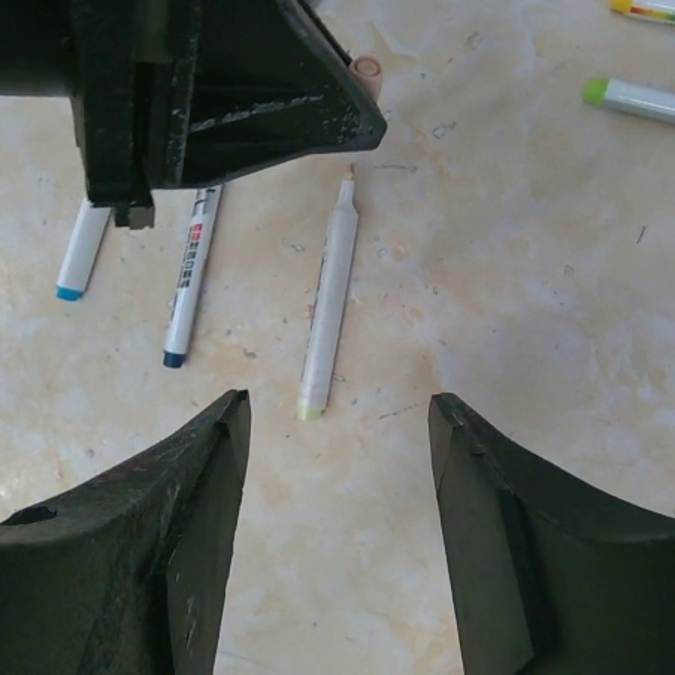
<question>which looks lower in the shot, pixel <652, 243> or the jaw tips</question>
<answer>In the shot, the jaw tips appear lower than pixel <652, 243>.</answer>
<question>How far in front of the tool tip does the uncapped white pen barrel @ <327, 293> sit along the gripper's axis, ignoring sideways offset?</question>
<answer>Roughly 9.3 cm ahead of the tips.</answer>
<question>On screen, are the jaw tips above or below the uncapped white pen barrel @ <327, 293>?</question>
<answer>In the frame, the jaw tips are below the uncapped white pen barrel @ <327, 293>.</answer>
